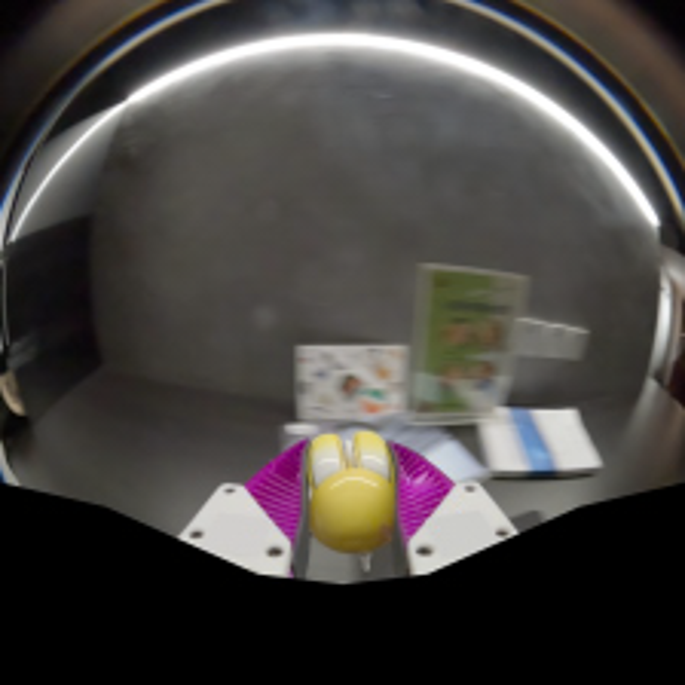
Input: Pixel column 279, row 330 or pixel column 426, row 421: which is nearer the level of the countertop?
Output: pixel column 426, row 421
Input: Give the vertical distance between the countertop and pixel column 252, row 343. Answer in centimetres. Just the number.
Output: 12.4
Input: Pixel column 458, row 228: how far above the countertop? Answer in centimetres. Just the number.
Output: 38.6
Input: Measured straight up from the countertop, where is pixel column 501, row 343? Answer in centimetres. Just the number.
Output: 17.5
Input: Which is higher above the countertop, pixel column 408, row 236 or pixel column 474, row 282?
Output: pixel column 408, row 236
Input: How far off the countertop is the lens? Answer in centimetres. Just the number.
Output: 32.2
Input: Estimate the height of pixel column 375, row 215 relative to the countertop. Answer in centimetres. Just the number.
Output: 39.2
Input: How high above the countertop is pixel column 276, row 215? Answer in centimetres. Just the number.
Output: 39.0
